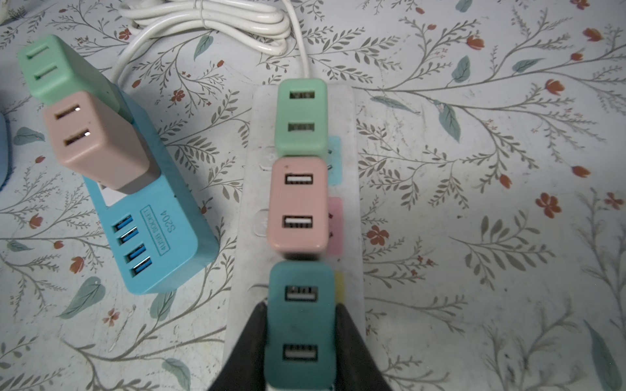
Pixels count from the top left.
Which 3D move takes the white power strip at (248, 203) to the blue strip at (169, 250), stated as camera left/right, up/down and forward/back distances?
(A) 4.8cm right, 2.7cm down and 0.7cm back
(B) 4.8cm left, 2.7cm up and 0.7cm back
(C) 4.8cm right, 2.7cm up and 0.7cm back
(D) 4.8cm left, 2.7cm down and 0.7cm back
D
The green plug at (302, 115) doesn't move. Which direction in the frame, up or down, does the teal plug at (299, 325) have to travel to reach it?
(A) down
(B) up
B
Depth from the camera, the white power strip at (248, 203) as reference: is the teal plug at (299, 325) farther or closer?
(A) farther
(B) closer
B
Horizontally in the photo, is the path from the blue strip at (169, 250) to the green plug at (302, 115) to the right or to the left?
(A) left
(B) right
B
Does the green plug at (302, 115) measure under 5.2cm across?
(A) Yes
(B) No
A
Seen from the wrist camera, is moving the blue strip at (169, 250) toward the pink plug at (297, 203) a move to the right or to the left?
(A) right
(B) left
A
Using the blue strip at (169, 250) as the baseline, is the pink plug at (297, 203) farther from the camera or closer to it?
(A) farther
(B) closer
B
